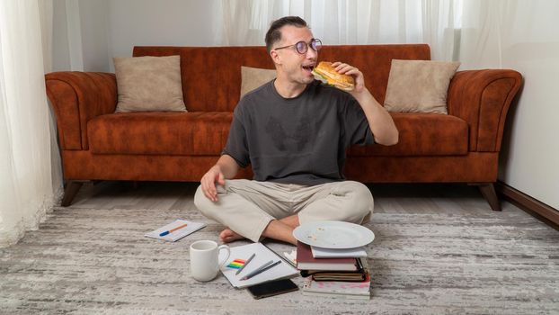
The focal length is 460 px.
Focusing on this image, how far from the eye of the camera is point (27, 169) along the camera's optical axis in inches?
85.0

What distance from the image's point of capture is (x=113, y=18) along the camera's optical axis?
137 inches

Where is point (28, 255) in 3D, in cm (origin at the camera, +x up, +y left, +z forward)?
(-38, 97, 177)

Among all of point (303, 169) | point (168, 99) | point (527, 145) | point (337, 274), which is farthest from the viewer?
point (168, 99)

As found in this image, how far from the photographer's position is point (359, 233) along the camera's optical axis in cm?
147

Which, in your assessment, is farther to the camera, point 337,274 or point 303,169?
point 303,169

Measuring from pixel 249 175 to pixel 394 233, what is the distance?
87cm

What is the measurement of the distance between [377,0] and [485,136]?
1.40m

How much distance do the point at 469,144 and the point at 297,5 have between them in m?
1.66

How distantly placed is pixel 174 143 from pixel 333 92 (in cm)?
95

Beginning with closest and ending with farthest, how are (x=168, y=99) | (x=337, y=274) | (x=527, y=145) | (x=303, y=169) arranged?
(x=337, y=274) → (x=303, y=169) → (x=527, y=145) → (x=168, y=99)

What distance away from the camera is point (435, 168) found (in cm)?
242

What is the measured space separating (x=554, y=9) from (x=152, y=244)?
2.03 meters

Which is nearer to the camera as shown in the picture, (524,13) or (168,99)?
(524,13)

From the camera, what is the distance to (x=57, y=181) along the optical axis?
2572mm

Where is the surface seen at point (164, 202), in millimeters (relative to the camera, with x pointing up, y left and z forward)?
(-250, 644, 2574)

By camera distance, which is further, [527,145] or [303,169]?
[527,145]

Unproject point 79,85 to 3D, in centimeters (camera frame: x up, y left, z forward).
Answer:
(38, 106, 242)

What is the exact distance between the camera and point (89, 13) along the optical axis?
125 inches

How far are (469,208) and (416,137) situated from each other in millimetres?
477

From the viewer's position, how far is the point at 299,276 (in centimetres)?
154

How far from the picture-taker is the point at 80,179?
2.50 metres

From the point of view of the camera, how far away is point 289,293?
4.69 ft
